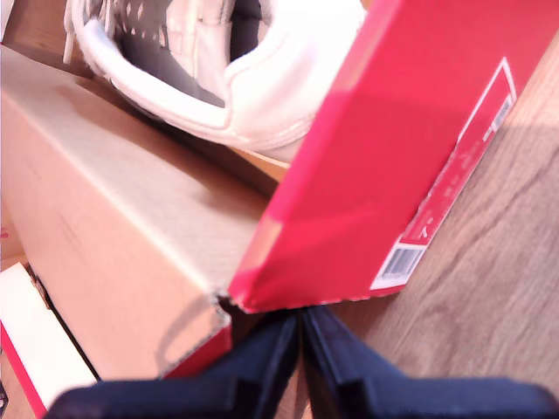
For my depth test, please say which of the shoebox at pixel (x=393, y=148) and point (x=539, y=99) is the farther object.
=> Point (x=539, y=99).
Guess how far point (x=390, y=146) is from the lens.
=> 95 mm.
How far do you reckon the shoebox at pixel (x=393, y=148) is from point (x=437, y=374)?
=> 116 mm.
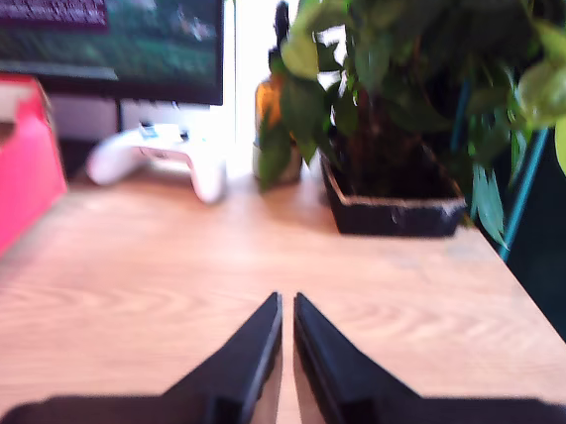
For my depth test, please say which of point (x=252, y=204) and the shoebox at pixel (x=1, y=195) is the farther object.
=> Point (x=252, y=204).
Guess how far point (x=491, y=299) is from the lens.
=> 363 mm.
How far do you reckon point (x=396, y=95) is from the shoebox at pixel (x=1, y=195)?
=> 337 mm.
